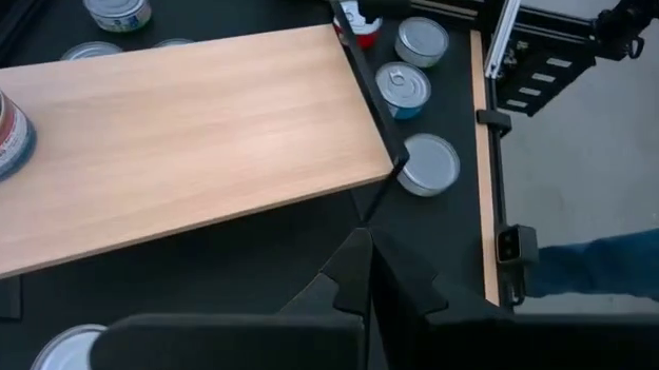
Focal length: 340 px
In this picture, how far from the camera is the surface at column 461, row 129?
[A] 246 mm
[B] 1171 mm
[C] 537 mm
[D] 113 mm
[C]
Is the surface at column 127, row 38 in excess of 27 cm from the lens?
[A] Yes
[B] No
[A]
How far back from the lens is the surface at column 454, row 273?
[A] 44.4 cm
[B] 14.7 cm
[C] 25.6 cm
[A]
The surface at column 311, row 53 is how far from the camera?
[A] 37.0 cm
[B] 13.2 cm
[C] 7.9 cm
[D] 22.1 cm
[A]
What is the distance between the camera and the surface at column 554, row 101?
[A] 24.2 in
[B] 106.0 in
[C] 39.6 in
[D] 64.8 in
[D]
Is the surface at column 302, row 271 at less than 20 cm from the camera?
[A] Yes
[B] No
[B]
